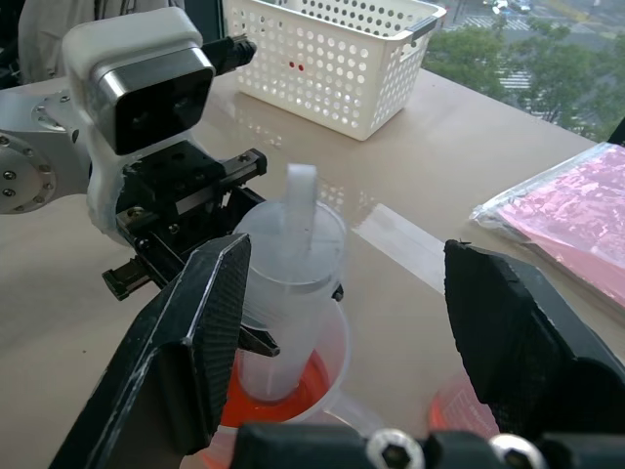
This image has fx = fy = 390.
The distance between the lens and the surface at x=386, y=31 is 21.0 in.
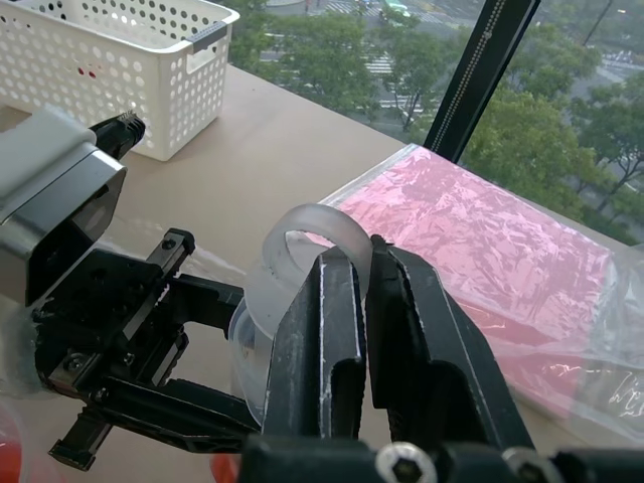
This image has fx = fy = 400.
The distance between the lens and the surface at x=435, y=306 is 2.7 in.
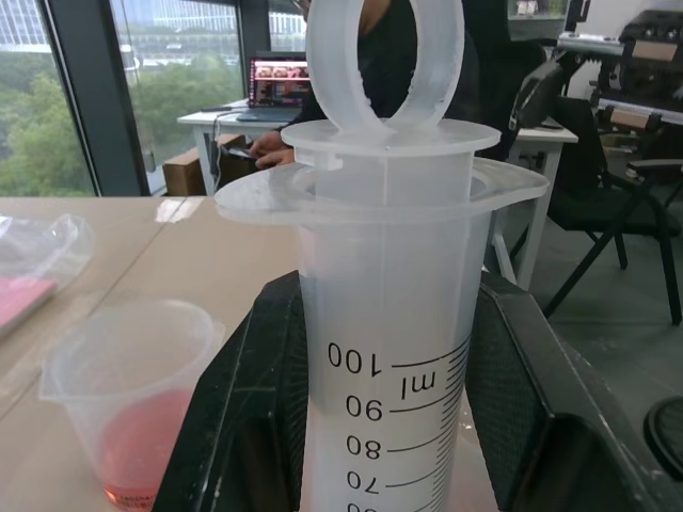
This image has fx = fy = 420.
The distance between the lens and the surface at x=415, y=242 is 2.7 in.
